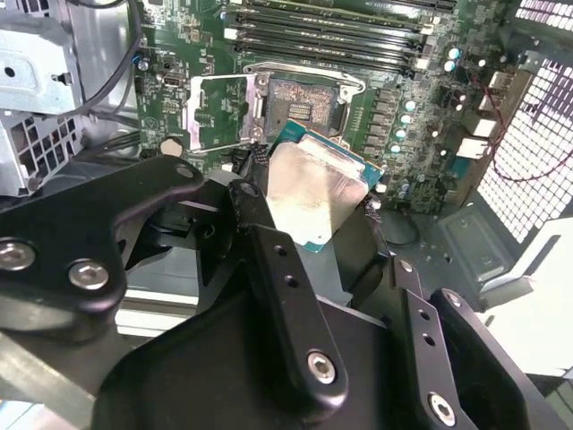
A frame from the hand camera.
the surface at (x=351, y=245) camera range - 14 cm.
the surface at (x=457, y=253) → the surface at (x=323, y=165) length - 20 cm.
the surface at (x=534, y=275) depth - 24 cm.
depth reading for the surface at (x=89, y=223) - 7 cm.
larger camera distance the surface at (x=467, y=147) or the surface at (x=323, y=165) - The surface at (x=467, y=147).
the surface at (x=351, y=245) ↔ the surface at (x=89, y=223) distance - 10 cm.
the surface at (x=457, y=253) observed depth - 29 cm.
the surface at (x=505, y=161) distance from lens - 28 cm.
